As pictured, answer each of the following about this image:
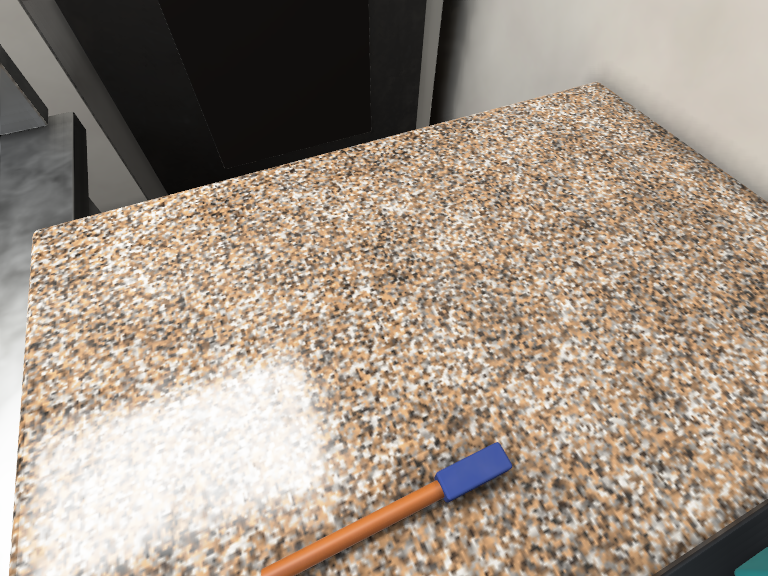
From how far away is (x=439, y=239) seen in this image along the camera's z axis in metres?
0.566

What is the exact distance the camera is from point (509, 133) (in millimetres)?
709

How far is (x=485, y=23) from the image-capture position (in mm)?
1060

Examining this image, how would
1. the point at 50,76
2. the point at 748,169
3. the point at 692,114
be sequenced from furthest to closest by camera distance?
the point at 50,76 → the point at 692,114 → the point at 748,169

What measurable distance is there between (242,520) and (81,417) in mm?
212

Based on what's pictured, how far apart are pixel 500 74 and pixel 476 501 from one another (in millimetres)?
1072

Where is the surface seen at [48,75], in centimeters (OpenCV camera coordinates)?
(-112.5, -71.3, 132.6)

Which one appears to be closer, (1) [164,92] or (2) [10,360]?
(2) [10,360]

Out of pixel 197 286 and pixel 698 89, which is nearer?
pixel 197 286

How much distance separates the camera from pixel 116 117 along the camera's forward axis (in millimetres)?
922

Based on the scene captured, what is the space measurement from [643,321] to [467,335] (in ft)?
0.731

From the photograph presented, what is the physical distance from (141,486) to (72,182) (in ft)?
1.847

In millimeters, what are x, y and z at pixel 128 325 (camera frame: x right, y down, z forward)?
(-312, 46, 483)

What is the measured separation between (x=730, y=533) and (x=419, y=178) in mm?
550

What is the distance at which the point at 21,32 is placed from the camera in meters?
1.220

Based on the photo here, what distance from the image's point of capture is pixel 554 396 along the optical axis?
17.22 inches

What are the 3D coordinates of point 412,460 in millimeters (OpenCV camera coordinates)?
(29, 174, 399)

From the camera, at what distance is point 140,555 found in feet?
1.156

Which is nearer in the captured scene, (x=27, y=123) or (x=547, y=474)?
(x=547, y=474)

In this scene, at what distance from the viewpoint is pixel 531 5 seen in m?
0.902

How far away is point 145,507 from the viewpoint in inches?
14.70

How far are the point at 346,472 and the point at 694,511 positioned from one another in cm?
33.4

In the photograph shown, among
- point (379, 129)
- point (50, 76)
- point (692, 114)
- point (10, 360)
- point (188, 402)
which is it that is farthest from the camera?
point (50, 76)
